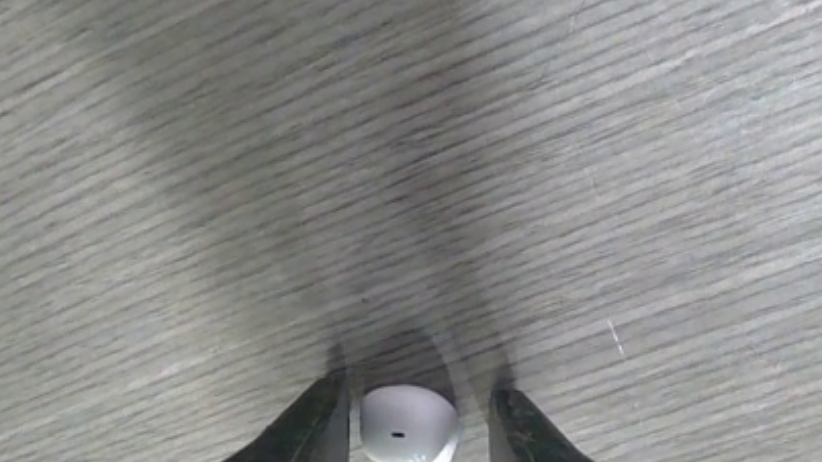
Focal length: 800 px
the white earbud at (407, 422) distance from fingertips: 0.5 cm
